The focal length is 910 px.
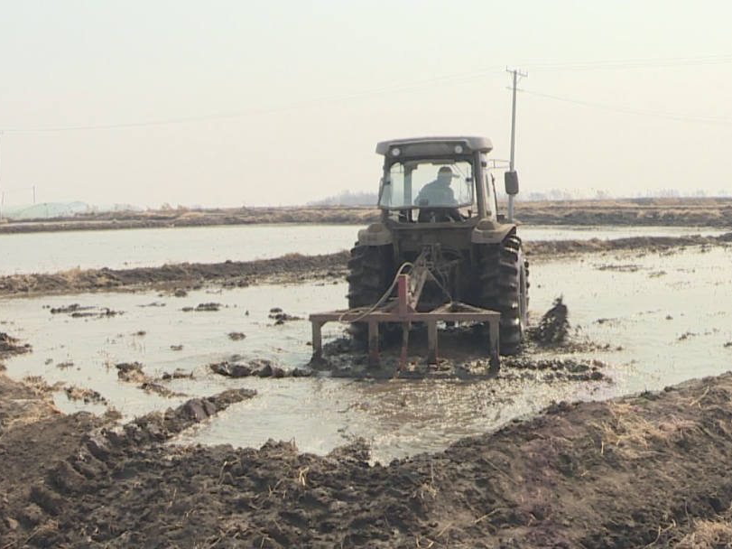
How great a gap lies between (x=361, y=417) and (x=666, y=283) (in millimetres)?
12897

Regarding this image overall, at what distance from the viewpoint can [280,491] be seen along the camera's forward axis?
220 inches

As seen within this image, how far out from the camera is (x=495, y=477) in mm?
5649

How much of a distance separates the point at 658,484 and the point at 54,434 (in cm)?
423

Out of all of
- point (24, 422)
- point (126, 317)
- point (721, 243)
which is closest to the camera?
point (24, 422)

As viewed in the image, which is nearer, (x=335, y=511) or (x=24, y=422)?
(x=335, y=511)

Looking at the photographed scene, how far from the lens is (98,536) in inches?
207

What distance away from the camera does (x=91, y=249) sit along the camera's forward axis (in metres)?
34.6

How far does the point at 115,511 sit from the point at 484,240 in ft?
21.4

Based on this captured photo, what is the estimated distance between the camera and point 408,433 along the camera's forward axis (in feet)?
25.5

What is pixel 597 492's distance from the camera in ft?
18.3

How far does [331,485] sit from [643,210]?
182ft

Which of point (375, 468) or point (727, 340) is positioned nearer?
point (375, 468)

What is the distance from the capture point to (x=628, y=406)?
23.6ft

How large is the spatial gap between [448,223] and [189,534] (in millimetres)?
7119

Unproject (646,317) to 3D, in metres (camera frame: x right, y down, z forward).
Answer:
(4.37, 0.67, 14.32)

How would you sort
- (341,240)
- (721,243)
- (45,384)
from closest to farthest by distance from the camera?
(45,384), (721,243), (341,240)

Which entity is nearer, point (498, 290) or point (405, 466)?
point (405, 466)

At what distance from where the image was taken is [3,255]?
3183cm

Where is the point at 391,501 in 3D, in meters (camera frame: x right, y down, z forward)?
(0.15, 1.32, 5.32)

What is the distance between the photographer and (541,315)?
47.8 ft

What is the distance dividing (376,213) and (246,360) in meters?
50.5

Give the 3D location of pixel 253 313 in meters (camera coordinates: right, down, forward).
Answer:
(-1.97, 0.69, 15.83)
